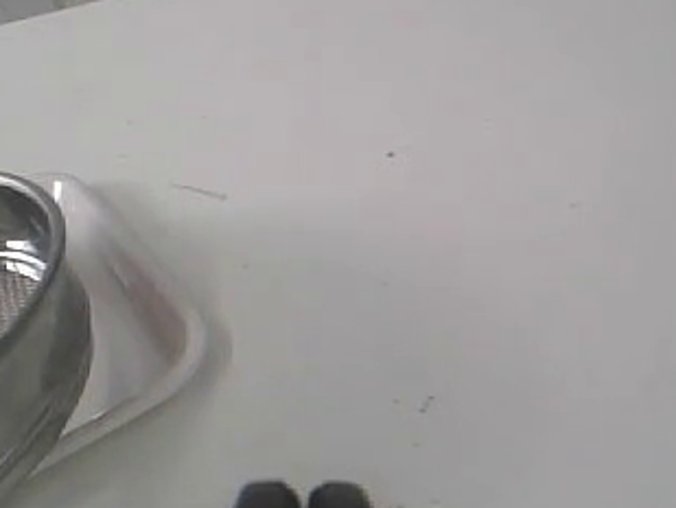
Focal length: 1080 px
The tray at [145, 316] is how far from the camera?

16.3 inches

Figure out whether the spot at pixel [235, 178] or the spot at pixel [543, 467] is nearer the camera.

the spot at pixel [543, 467]

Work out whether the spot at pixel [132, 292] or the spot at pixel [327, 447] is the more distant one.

the spot at pixel [132, 292]

